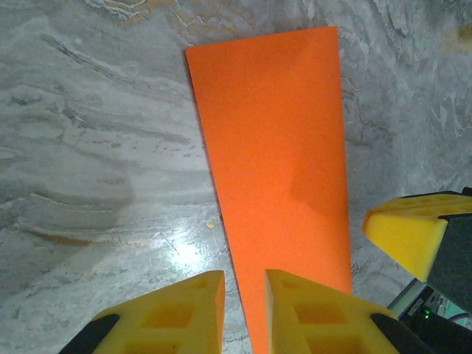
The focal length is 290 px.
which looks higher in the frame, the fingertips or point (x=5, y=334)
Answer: The fingertips
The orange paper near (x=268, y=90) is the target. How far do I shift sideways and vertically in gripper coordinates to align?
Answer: Right by 1.1 centimetres and up by 5.0 centimetres
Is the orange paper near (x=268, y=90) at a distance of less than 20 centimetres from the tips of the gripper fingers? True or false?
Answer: True
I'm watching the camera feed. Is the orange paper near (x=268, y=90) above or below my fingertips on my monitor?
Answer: Above
